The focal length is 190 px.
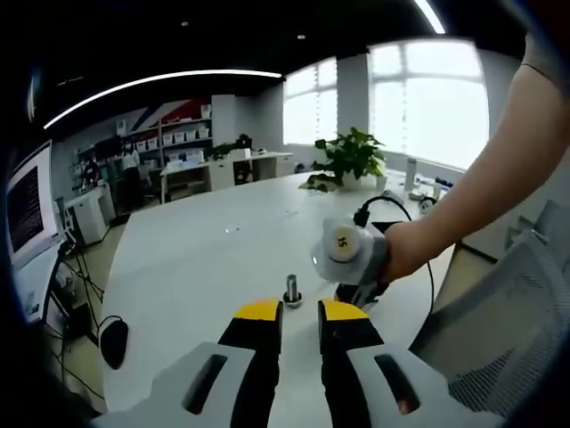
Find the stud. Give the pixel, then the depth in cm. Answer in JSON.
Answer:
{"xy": [292, 289], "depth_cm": 31.4}

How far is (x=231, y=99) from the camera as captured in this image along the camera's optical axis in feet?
15.110

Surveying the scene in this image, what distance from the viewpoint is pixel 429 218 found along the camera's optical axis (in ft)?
0.588

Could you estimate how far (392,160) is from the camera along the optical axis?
2.359m

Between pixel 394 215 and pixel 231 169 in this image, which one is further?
pixel 231 169

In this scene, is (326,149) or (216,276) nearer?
(216,276)

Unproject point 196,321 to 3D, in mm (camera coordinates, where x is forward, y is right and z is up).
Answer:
(277, -192, -196)

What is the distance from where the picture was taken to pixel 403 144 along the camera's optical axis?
86.64 inches

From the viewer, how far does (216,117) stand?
4531 millimetres

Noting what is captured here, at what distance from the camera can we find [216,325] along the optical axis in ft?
0.904

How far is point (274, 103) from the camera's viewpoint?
13.878 feet

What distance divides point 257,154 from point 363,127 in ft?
6.519

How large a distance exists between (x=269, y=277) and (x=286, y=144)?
14.144ft

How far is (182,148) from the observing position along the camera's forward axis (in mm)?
4201

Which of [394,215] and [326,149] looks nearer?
[394,215]

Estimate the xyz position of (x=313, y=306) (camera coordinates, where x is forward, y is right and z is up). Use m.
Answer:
(0.330, 0.030, -0.169)

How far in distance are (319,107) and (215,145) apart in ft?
10.383

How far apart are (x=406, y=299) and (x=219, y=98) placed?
604.2cm
